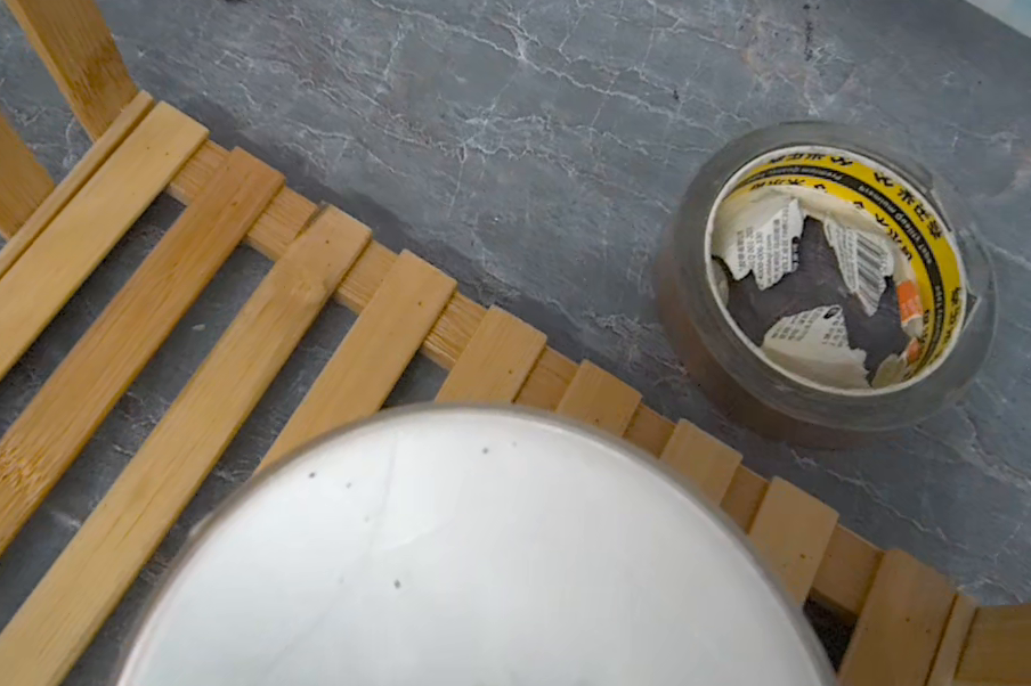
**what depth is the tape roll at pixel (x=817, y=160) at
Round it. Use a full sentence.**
In camera coordinates, the tape roll at pixel (x=817, y=160) has a depth of 26 centimetres.

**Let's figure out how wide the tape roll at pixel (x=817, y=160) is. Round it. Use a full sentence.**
The span of the tape roll at pixel (x=817, y=160) from edge to edge is 10 centimetres.

